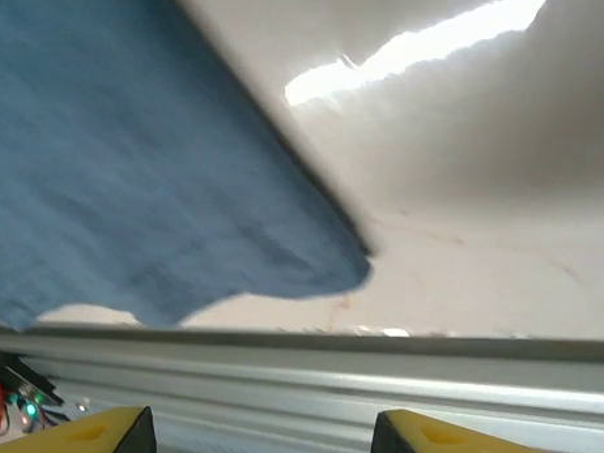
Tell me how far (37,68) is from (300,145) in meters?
0.07

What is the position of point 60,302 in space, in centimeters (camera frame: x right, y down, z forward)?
(-10.7, 3.4, 21.8)

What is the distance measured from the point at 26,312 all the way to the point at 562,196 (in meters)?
0.23

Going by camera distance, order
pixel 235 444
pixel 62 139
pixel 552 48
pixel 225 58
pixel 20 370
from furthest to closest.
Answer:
pixel 20 370 → pixel 235 444 → pixel 62 139 → pixel 225 58 → pixel 552 48

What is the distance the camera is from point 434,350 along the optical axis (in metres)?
0.17

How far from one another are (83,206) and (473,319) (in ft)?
0.39

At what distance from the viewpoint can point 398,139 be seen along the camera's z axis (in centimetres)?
10.2

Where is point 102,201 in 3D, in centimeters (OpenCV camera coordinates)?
(-6.0, -0.7, 15.1)

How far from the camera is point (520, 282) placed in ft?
0.40

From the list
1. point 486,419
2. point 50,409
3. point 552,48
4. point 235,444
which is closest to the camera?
point 552,48

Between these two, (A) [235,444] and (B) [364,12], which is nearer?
(B) [364,12]

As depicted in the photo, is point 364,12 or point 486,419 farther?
point 486,419

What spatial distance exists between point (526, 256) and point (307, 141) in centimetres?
5.3

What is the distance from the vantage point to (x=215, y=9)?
95 mm

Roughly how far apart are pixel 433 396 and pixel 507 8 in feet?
0.44

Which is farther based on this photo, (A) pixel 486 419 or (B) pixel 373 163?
(A) pixel 486 419

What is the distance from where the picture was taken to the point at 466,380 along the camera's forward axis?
0.16m

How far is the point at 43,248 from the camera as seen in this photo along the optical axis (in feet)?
0.62

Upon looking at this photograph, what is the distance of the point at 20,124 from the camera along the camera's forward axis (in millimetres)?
138

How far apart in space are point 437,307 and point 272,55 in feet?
0.26

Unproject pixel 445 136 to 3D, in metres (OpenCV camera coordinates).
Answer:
(0.026, -0.017, 0.098)

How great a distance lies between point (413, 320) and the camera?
147mm

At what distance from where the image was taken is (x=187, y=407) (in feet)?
0.99
